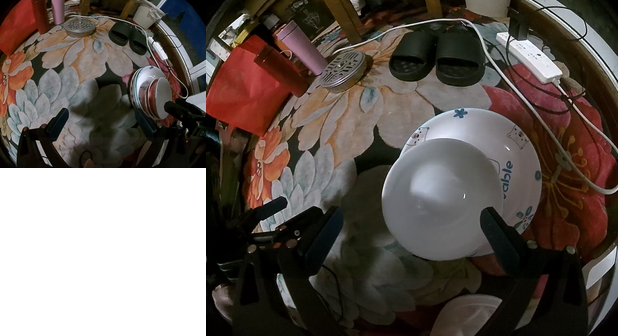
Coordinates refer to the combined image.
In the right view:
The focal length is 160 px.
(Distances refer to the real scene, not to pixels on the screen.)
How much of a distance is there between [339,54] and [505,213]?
0.617 meters

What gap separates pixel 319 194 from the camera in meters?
0.294

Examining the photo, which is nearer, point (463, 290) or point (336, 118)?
point (463, 290)

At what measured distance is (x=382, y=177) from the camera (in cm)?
27.1

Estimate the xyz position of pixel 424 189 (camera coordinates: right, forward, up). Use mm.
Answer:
(13, 158, -21)

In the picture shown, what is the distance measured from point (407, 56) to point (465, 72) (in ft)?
0.401

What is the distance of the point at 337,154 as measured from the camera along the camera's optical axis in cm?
30.5

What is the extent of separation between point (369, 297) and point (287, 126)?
0.496 m

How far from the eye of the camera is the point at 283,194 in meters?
0.321

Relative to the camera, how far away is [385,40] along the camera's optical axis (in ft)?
1.256

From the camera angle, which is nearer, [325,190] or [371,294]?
[371,294]

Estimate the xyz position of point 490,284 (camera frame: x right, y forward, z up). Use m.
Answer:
(0.119, 0.180, -0.176)

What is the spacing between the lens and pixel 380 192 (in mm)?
264

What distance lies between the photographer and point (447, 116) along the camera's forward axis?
20.6cm

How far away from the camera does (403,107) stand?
0.975 feet

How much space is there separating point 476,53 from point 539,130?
0.632 feet

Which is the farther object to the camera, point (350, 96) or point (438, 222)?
point (350, 96)

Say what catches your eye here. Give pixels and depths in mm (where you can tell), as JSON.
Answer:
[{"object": "white power strip", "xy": [529, 56], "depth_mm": 237}, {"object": "red cup", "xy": [280, 71]}, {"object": "top bowl", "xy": [444, 199], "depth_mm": 157}, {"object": "red bag", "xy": [241, 95]}]
